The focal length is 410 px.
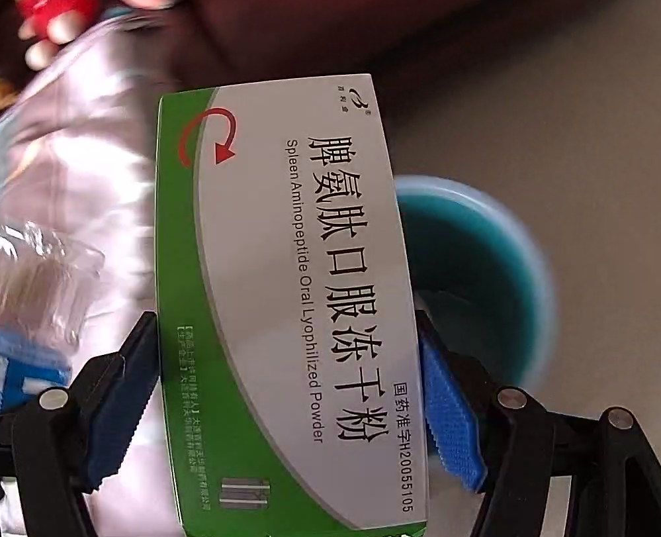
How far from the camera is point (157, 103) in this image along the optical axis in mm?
388

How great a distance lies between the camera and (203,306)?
108 millimetres

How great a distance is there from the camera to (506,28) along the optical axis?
622 millimetres

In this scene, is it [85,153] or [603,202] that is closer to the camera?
[85,153]

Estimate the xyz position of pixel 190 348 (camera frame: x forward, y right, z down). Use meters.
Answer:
(0.106, -0.038, 0.023)

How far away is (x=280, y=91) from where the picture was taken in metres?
0.121

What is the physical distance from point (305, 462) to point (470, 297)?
367 millimetres

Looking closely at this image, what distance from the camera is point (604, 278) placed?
0.621 meters

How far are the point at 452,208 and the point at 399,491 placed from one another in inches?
10.57

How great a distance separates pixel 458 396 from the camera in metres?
0.085

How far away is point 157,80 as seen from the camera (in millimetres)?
409

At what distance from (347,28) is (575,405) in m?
0.702

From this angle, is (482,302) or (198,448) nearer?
(198,448)

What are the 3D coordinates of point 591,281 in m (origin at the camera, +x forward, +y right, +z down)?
(0.629, 0.474, 0.038)

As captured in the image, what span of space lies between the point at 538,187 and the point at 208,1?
0.703 metres

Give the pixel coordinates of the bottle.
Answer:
(32, 310)

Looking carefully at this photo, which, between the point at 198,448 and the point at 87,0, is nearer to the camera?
the point at 198,448

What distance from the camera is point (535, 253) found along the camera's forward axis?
0.276 m
